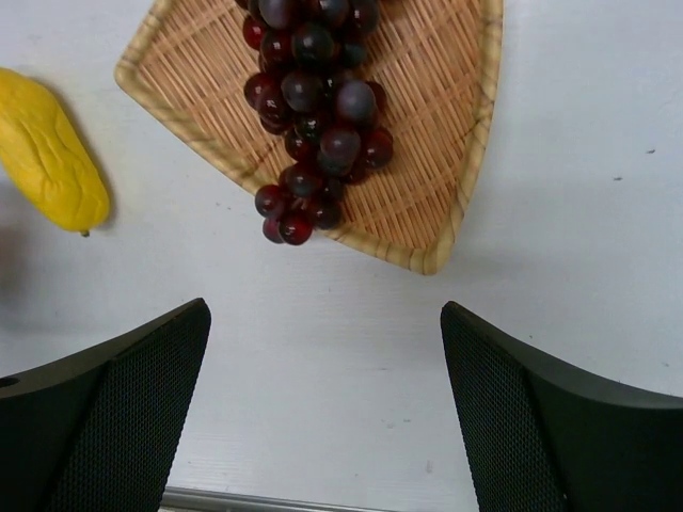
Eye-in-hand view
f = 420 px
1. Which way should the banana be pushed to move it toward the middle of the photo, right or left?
Right
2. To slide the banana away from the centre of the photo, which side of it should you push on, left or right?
Right
